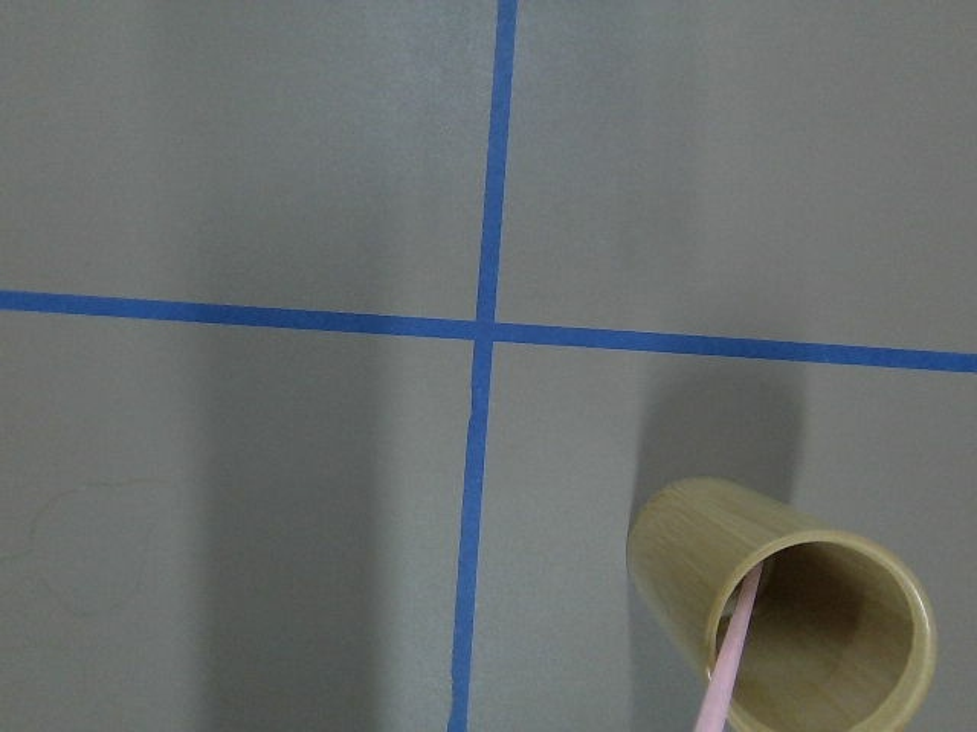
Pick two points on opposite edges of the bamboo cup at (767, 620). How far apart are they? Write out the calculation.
Physical size ~ 13.8 cm
Endpoints: (627, 561), (927, 688)
Size in the image = sqrt((927 - 627)**2 + (688 - 561)**2) = 326 px
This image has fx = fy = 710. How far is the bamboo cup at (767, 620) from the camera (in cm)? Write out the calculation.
Distance = focal length * physical size / size in the image = 710 * 13.8 / 326 = 30.1 cm
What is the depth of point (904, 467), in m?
0.372
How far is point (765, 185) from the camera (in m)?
0.369
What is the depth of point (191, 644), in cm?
36.6
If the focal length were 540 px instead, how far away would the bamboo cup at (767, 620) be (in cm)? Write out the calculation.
Distance = focal length * physical size / size in the image = 540 * 13.8 / 326 = 22.9 cm
